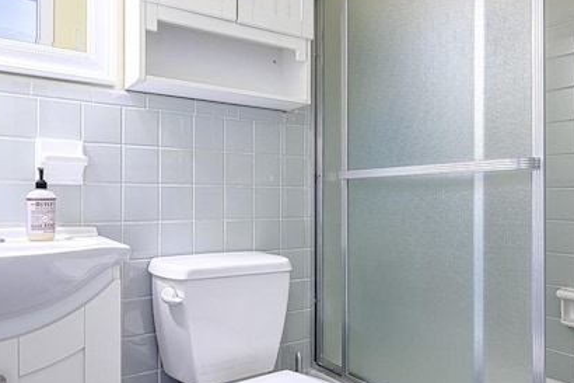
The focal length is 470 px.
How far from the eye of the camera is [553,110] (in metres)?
1.70

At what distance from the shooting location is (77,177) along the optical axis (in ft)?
4.07

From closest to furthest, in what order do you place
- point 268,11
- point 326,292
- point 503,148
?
point 503,148, point 268,11, point 326,292

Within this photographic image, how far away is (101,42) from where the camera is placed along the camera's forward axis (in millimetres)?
1341

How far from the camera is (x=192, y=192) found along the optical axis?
4.83ft

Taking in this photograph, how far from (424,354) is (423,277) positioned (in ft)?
0.75

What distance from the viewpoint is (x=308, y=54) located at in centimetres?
156

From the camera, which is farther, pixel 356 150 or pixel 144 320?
pixel 356 150

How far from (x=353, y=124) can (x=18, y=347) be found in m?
1.22

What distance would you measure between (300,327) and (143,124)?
92 centimetres

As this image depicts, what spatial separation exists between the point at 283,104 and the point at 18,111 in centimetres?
80

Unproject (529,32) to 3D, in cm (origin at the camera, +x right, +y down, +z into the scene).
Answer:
(58, -38, 116)

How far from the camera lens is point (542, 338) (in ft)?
3.71

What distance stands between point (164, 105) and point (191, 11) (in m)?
0.29

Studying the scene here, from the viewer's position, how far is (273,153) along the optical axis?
166 centimetres

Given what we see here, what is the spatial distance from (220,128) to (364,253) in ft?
2.15

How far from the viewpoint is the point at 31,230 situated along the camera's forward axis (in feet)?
3.57

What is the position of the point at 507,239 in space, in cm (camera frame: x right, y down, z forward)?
(55, 12, 121)

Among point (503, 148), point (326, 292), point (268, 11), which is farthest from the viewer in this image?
point (326, 292)

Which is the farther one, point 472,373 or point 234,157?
point 234,157

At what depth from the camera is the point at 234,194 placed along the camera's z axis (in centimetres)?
156

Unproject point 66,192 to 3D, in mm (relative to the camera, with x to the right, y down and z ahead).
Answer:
(-612, 4, 1250)

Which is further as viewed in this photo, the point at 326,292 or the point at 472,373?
the point at 326,292
